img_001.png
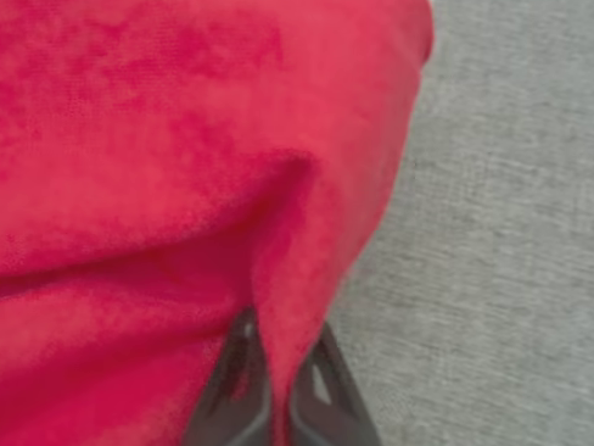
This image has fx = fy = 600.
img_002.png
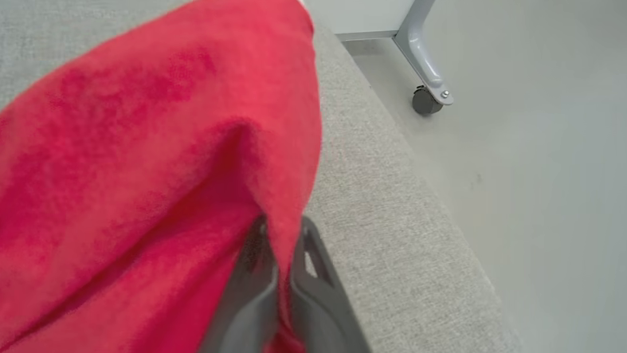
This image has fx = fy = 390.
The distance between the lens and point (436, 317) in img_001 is 12.6cm.
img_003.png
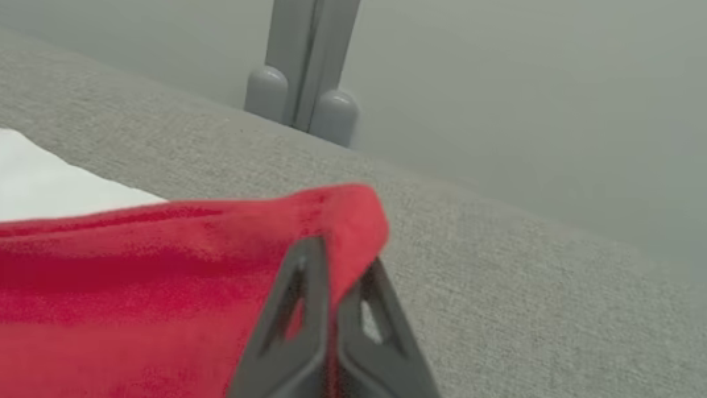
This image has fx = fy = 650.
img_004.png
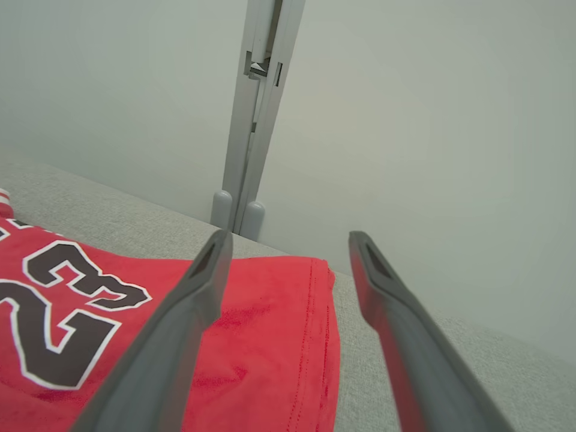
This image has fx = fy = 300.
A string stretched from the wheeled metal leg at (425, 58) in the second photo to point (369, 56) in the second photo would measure 11.7cm.
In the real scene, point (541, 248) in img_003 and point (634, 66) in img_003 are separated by 31.0cm, point to point.
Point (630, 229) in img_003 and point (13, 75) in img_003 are 54.7cm apart.
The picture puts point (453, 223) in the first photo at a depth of 13.7cm.
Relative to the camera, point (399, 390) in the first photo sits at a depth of 11.8cm.
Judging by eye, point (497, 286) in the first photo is 12.9cm from the camera.
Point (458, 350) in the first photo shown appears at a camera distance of 12.2cm.
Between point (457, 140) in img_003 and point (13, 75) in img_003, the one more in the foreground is point (13, 75) in img_003.
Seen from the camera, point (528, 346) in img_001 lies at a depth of 12.3cm.
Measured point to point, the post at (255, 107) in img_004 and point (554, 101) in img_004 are 44.8cm apart.
